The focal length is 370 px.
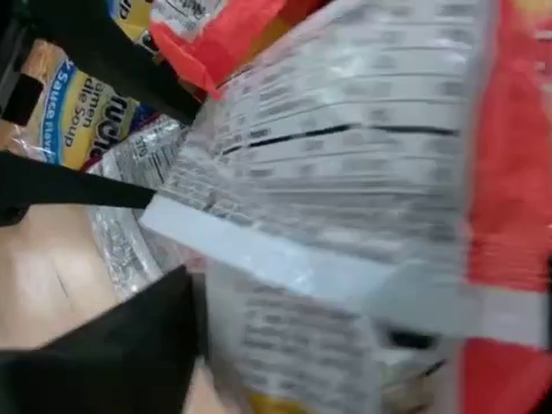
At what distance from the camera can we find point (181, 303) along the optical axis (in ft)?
0.243

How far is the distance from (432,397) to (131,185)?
0.129m

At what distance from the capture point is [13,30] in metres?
0.120

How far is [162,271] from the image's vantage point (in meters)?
0.185

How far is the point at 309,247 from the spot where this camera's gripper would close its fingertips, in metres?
0.050

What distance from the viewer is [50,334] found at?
302 mm

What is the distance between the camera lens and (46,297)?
30.6cm

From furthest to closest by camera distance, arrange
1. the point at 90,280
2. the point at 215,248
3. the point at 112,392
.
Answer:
the point at 90,280 → the point at 215,248 → the point at 112,392

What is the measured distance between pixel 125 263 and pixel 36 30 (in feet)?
0.389

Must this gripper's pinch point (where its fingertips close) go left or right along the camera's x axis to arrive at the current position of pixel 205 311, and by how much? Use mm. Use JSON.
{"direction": "left", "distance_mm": 25}

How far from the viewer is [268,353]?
6.7cm

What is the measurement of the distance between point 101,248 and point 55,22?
12.8 centimetres

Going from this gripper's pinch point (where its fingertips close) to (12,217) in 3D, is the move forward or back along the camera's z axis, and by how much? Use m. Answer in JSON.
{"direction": "forward", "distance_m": 0.032}

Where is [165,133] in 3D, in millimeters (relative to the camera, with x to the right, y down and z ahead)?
(-57, -37, 189)

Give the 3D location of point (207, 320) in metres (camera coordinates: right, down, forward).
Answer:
(-0.015, 0.025, 0.081)

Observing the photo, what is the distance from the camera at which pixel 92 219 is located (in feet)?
0.714

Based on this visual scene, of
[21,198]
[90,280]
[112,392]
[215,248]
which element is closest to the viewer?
[112,392]

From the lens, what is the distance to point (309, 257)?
0.060 m

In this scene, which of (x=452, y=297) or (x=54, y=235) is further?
(x=54, y=235)

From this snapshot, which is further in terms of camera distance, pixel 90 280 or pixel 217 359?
pixel 90 280

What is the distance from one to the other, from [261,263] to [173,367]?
27 mm

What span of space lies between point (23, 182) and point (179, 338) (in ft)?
0.299

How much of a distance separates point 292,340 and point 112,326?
31 millimetres

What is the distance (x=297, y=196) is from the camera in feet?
0.213

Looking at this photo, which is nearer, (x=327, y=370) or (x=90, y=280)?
(x=327, y=370)

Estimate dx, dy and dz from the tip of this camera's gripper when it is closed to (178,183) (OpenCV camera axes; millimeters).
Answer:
(-35, -25, -9)

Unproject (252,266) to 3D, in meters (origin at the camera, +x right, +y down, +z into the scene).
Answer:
(-0.004, 0.010, 0.066)
